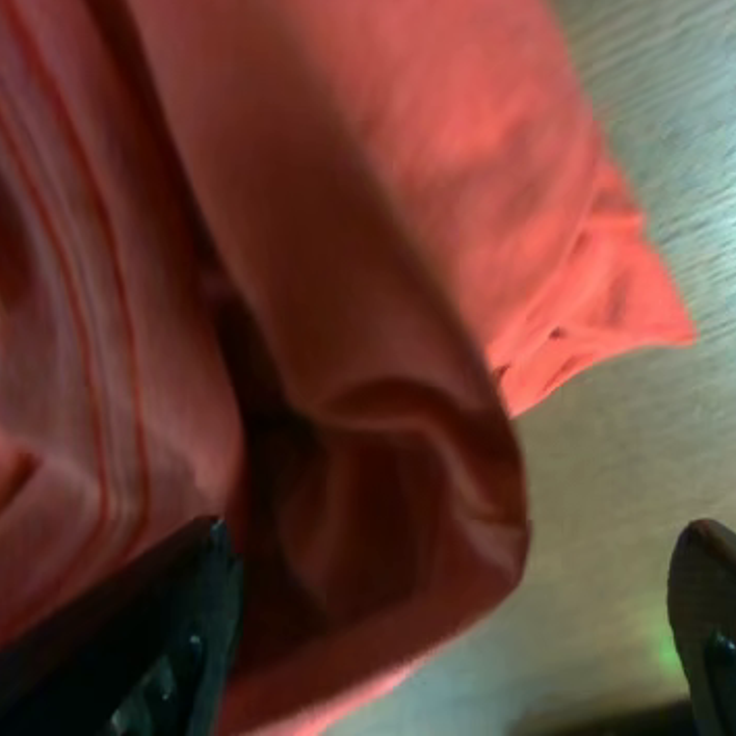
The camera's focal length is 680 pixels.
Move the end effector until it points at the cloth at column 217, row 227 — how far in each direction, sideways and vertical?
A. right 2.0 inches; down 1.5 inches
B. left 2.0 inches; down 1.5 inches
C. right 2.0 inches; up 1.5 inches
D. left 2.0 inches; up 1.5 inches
D.

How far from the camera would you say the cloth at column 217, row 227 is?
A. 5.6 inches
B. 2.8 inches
A.

